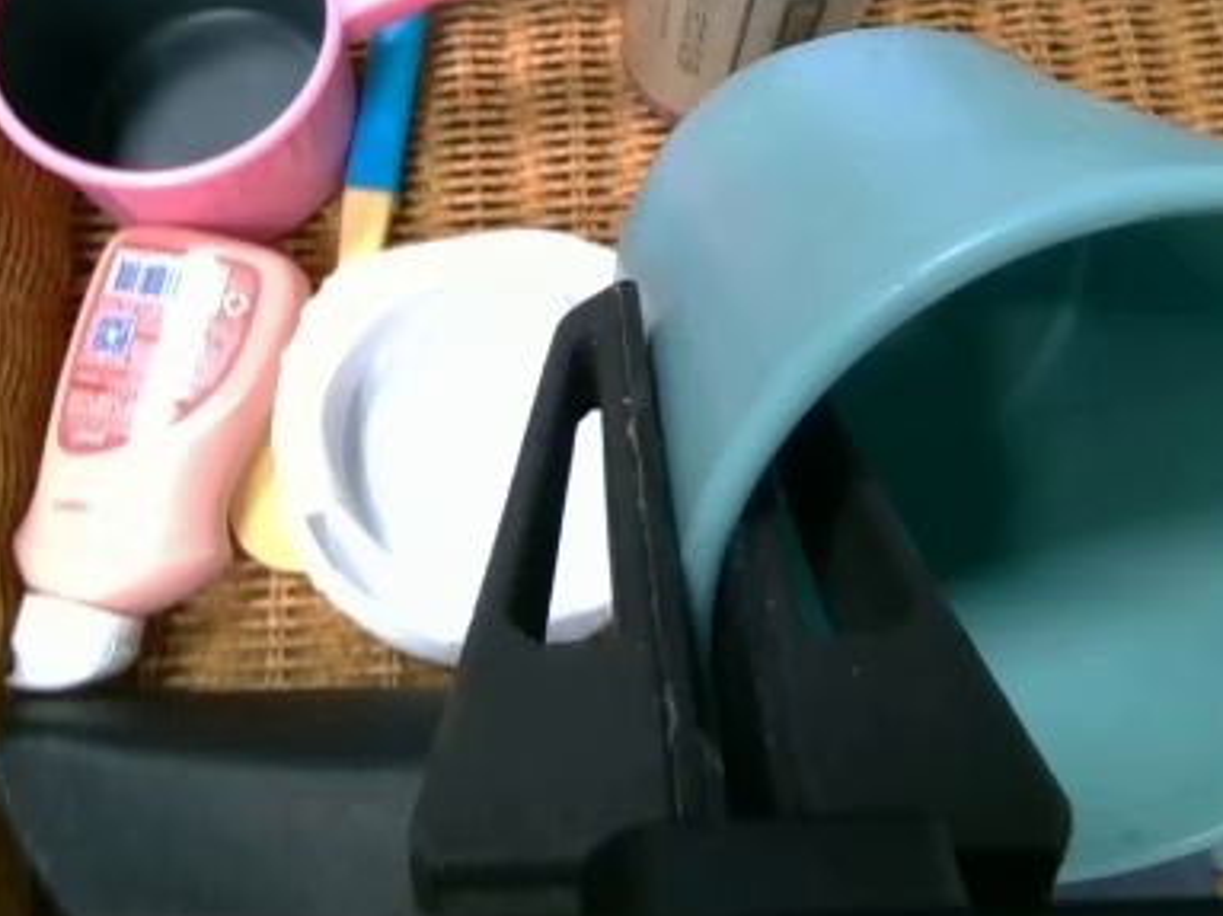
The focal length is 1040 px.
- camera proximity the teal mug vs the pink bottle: the teal mug
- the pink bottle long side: 10.9 centimetres
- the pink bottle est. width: 4.6 centimetres
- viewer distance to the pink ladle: 29.3 centimetres
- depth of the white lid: 24.5 centimetres
